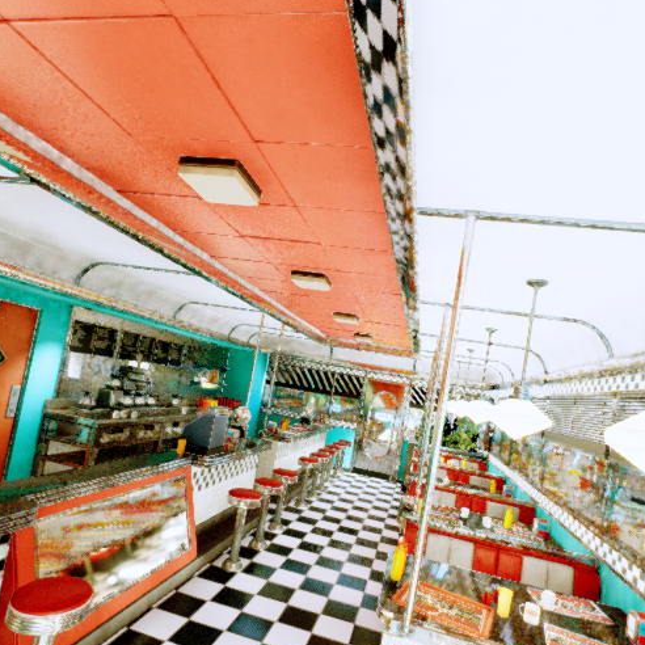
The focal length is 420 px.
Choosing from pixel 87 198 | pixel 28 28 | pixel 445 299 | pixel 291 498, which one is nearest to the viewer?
pixel 28 28

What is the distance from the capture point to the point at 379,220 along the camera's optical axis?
2.70 metres

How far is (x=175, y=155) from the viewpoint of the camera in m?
2.36

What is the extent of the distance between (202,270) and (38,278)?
1.87m

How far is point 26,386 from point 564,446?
6703 mm

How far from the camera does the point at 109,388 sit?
21.8 ft

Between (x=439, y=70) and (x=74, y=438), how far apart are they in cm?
618

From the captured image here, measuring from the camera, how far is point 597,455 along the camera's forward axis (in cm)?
366

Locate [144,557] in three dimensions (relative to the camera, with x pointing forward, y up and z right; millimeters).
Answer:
(3503, -2048, -1538)

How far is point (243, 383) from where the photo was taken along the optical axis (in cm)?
1068

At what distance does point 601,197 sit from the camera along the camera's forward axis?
1.76 meters

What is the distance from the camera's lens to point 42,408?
582 cm

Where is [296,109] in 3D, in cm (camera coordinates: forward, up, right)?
(178, 85, -10)

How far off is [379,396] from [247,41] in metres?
9.93

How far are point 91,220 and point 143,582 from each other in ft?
9.91

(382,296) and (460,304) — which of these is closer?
(460,304)

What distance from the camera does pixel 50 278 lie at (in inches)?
185

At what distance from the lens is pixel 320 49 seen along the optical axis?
4.76 feet

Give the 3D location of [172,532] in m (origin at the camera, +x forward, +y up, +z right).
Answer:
(3.92, -2.04, -1.45)

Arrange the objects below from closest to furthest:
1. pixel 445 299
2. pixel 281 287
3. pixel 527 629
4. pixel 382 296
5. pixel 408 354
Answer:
1. pixel 527 629
2. pixel 445 299
3. pixel 382 296
4. pixel 281 287
5. pixel 408 354

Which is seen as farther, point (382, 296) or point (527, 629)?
point (382, 296)

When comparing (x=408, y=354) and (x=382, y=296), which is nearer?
(x=382, y=296)

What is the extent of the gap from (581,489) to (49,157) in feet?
16.9
